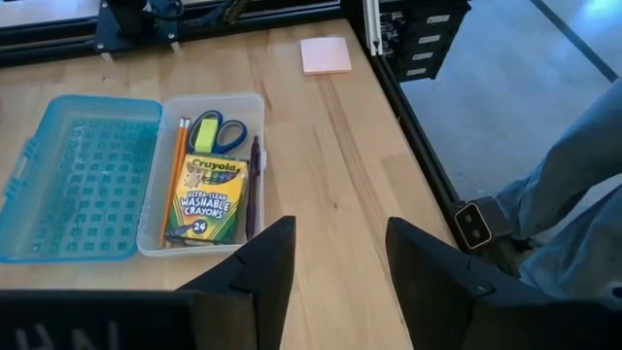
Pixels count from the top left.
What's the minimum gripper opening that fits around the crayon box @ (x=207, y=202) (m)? 0.08 metres
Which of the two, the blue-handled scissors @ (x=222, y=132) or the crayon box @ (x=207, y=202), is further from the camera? the blue-handled scissors
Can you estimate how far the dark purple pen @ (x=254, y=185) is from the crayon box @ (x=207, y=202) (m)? 0.06 metres
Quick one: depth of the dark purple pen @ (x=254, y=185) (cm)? 38 centimetres
